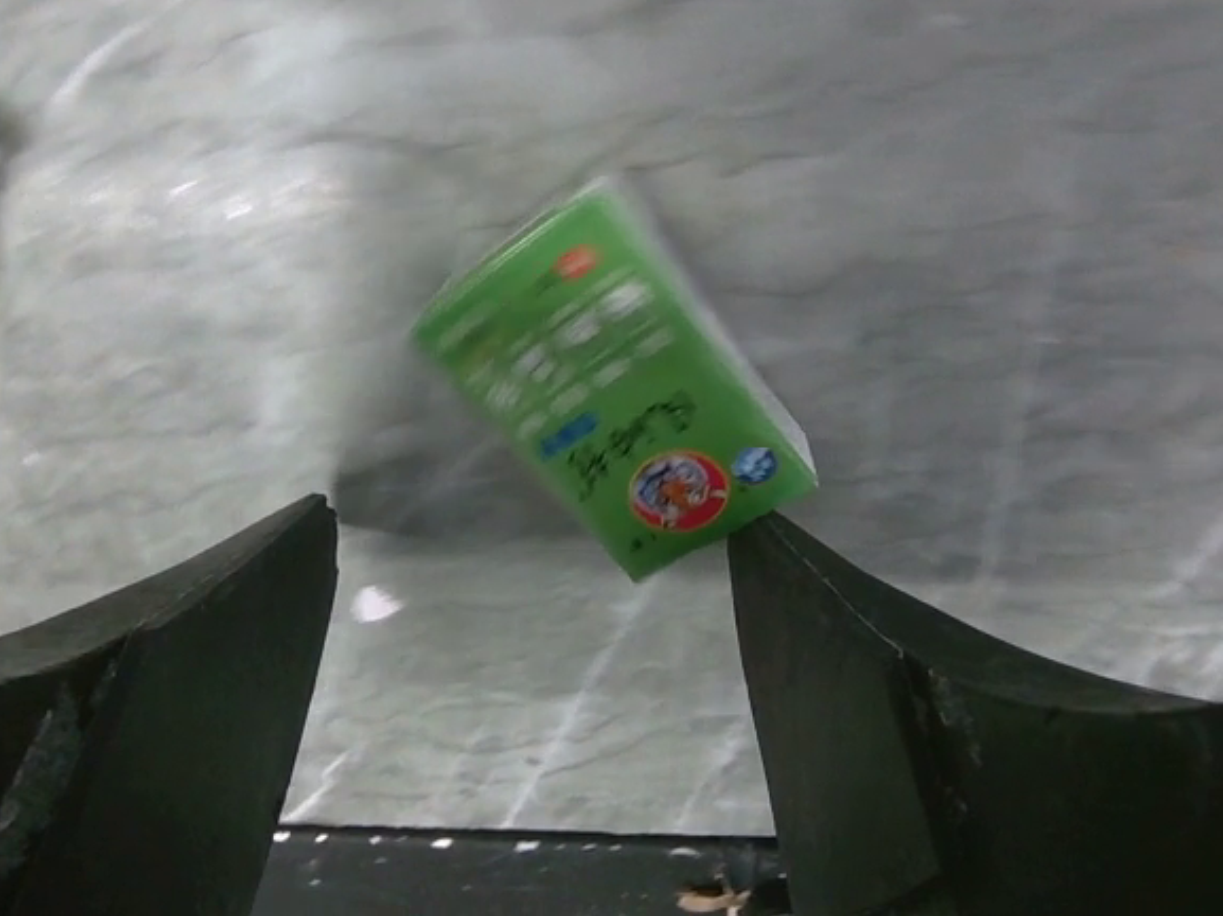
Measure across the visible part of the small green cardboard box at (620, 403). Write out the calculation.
Real span: about 5.5 cm
Edge pixels: (507, 242), (716, 540)
Span in the image = sqrt((716 - 507)^2 + (540 - 242)^2) = 364 px
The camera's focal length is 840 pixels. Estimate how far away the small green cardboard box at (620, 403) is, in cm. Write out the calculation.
Depth = focal length * real span / span in the image = 840 * 5.5 / 364 = 12.7 cm
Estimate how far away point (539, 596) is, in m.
0.162
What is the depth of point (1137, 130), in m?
0.113
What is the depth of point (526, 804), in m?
0.195
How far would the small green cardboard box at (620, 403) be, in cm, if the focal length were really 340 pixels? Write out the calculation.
Depth = focal length * real span / span in the image = 340 * 5.5 / 364 = 5.1 cm
